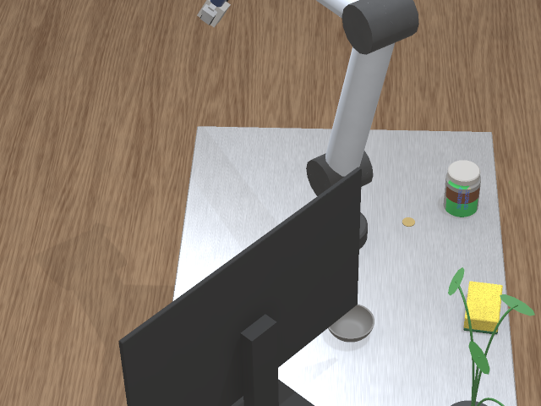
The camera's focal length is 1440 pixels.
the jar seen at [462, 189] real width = 0.07 m.
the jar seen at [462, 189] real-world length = 0.11 m.
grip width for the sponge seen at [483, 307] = 0.06 m.
